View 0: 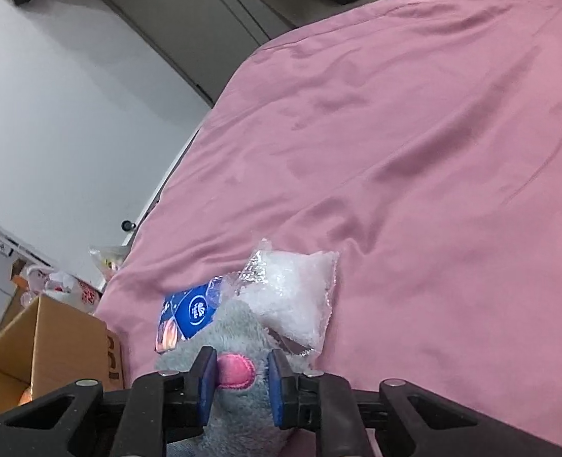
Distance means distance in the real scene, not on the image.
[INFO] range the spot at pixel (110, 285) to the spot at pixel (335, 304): 290 mm
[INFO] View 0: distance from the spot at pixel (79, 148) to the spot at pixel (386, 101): 1241 mm
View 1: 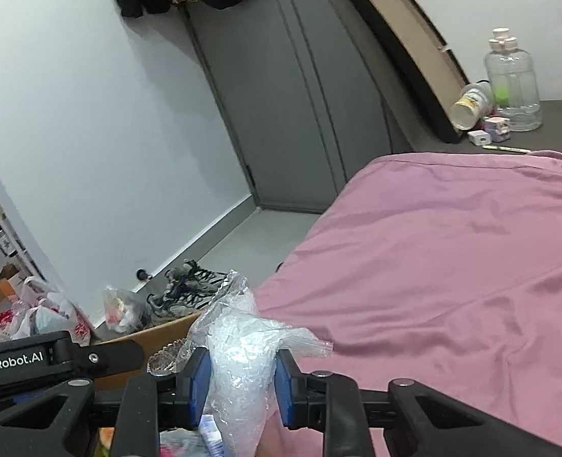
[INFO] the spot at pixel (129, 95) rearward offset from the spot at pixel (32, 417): 1181 mm
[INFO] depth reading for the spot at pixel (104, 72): 1153 mm
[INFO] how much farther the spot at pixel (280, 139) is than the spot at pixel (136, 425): 1441 mm
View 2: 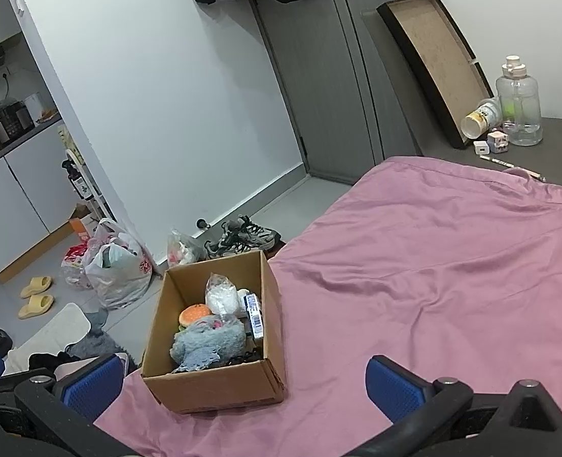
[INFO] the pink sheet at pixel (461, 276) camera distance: 509 mm
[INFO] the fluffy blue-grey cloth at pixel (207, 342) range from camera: 463 mm
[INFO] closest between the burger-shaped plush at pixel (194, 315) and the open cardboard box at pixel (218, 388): The open cardboard box
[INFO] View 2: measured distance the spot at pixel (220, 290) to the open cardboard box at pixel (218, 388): 153 mm
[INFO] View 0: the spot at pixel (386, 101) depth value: 305 mm
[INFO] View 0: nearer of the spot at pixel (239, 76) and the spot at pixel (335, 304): The spot at pixel (335, 304)
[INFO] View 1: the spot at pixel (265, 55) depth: 1298 mm
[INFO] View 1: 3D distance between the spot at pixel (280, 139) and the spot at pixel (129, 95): 611 mm
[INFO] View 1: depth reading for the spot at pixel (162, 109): 1362 mm
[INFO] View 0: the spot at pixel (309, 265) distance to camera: 228 mm
